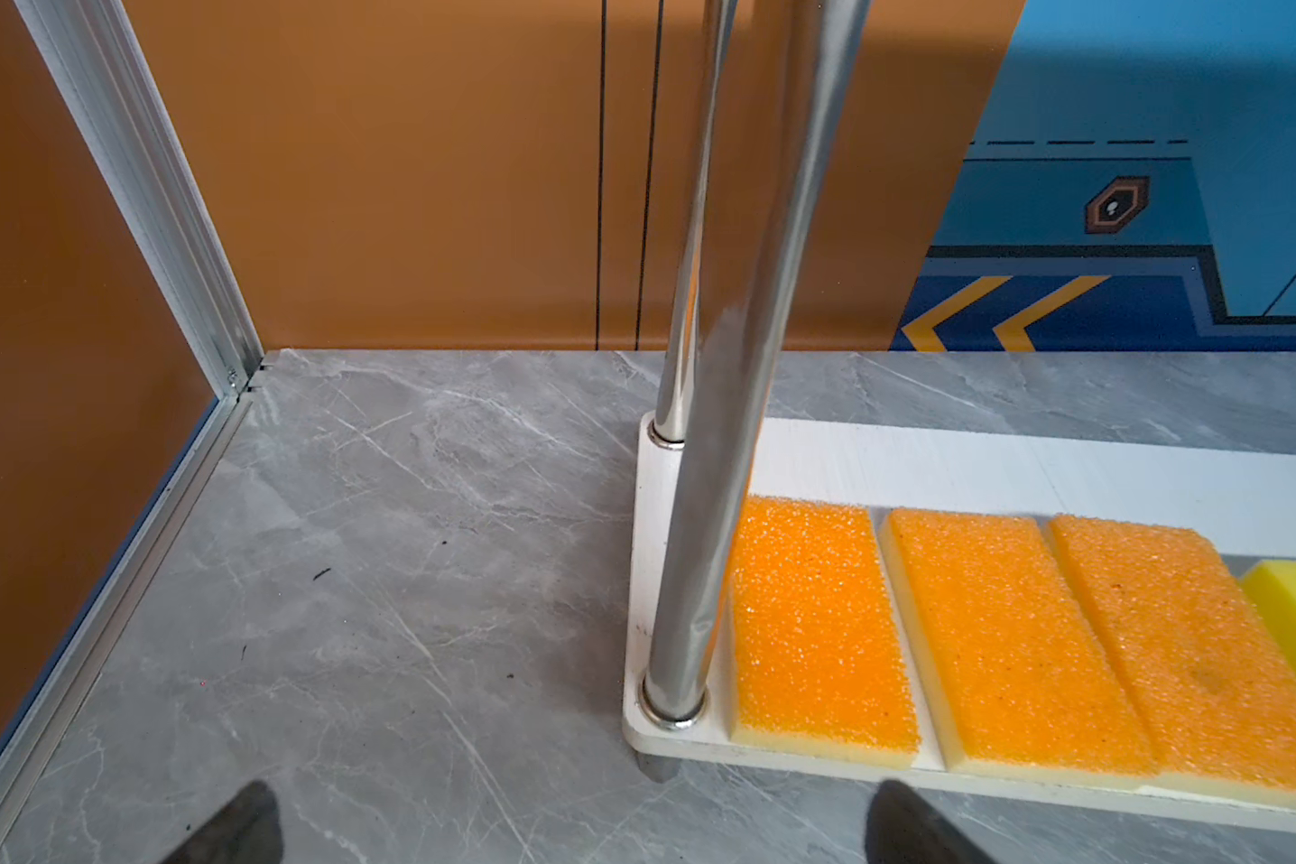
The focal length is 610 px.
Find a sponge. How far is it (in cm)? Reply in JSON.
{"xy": [822, 682], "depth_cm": 24.5}
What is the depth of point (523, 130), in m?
0.454
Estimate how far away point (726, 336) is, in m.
0.134
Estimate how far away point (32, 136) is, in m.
0.379
